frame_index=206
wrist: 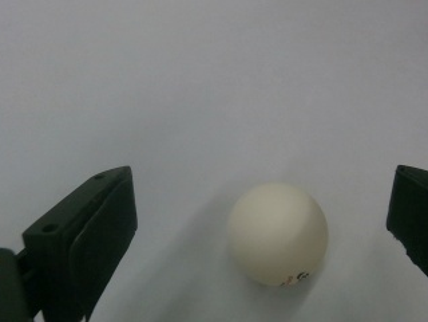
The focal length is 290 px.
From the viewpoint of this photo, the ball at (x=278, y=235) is 102 millimetres away.
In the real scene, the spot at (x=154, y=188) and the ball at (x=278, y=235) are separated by 76 millimetres, point to point.
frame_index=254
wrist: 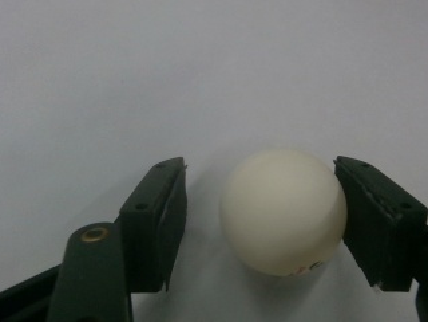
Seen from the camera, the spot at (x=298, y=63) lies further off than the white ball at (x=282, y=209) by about 93 millimetres.
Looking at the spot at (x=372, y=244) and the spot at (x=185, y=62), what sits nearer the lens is the spot at (x=372, y=244).
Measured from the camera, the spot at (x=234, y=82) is 150 millimetres away.
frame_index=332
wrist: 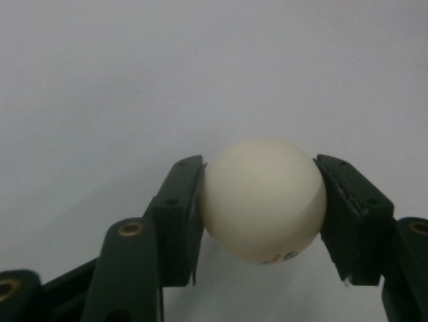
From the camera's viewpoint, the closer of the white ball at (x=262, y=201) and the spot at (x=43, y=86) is the white ball at (x=262, y=201).
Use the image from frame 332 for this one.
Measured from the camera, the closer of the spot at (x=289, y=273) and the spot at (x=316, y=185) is the spot at (x=316, y=185).
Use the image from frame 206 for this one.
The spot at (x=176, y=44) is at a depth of 224 millimetres.
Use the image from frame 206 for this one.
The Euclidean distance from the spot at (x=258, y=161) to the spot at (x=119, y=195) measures 97 millimetres.
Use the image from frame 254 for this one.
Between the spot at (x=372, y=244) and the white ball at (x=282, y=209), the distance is 26 millimetres.
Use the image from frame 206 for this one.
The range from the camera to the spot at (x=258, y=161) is 165 millimetres.
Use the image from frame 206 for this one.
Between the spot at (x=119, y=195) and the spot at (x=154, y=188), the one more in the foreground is the spot at (x=119, y=195).
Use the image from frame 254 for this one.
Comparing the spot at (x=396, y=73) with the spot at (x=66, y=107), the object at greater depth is the spot at (x=396, y=73).
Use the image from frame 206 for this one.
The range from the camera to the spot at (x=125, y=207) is 88 millimetres.
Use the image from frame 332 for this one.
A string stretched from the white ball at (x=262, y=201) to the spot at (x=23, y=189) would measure 116 millimetres.
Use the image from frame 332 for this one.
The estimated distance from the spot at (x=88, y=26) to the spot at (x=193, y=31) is 66 millimetres.
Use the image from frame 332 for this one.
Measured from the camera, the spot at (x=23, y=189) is 134 millimetres away.
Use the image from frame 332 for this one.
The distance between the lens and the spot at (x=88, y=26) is 188 millimetres.
